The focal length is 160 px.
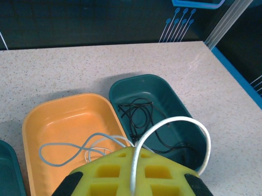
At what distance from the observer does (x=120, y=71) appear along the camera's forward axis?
48.5cm

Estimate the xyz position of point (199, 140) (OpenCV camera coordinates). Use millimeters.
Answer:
(153, 95, 354)

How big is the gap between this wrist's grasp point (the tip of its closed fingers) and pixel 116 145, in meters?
0.255

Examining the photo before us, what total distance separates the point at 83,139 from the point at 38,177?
10.8cm

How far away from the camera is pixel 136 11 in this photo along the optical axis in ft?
1.597

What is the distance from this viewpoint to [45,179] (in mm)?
279

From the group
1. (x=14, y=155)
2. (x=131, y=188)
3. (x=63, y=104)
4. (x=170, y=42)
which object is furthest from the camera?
(x=170, y=42)

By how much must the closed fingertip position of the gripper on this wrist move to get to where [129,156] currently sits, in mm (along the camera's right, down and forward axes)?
(-2, -5, -15)

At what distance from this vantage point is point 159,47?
0.607 metres

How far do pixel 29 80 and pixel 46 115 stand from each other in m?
0.134

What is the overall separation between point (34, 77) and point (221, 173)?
1.701 feet

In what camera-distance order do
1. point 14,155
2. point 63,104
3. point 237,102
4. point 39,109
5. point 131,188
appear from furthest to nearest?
point 237,102
point 63,104
point 39,109
point 14,155
point 131,188

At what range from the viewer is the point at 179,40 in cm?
66.8

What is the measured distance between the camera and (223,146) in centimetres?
42.3

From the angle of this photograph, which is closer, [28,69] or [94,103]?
[94,103]

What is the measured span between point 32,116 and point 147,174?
0.927 feet

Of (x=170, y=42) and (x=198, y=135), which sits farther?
(x=170, y=42)

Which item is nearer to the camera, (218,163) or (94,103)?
(94,103)

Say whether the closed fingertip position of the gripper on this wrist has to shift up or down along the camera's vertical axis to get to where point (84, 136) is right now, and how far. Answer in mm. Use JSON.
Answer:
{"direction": "down", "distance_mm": 51}

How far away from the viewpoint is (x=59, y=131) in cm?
33.6

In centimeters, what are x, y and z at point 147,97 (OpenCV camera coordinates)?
(4.5, -0.1, 44.6)

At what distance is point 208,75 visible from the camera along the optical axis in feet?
1.914

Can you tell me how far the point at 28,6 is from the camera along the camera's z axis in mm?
369

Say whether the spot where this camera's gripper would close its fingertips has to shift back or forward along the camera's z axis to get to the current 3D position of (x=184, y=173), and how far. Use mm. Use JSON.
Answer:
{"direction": "back", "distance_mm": 30}

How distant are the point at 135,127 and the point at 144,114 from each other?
0.162ft

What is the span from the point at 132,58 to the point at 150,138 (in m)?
0.276

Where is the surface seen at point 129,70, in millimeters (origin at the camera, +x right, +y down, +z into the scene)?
(-6, -87, 497)
